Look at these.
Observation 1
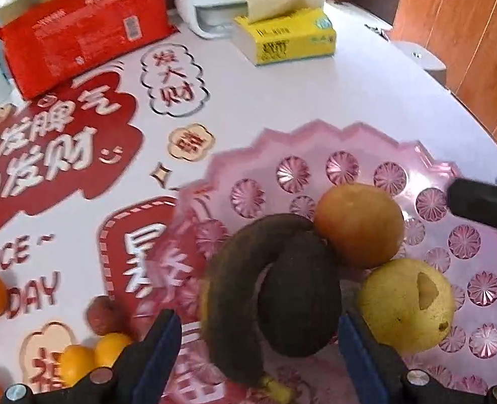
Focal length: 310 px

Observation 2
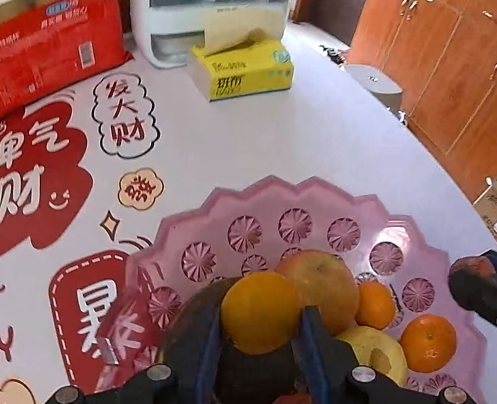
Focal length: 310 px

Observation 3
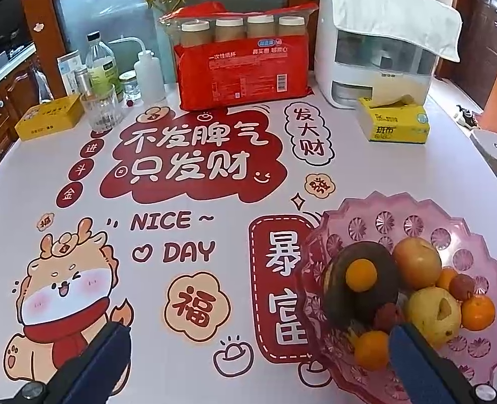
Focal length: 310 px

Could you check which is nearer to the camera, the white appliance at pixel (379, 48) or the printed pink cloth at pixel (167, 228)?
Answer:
printed pink cloth
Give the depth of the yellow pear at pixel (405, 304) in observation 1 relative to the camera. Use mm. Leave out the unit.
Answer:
166
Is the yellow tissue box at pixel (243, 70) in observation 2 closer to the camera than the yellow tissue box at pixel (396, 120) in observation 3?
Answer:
yes
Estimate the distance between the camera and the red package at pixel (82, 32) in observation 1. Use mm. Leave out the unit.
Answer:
386
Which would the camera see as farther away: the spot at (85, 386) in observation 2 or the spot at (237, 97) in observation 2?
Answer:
spot at (237, 97) in observation 2
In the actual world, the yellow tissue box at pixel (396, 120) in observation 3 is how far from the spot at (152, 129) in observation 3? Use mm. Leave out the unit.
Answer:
490
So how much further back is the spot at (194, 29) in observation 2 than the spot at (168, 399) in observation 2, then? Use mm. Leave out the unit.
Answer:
348
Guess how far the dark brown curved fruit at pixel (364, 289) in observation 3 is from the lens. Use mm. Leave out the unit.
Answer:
287
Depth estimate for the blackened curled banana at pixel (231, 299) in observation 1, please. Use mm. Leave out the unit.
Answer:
173
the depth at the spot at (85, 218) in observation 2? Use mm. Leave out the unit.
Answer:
281
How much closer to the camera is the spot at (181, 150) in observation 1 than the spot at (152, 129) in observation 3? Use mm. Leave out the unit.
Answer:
293
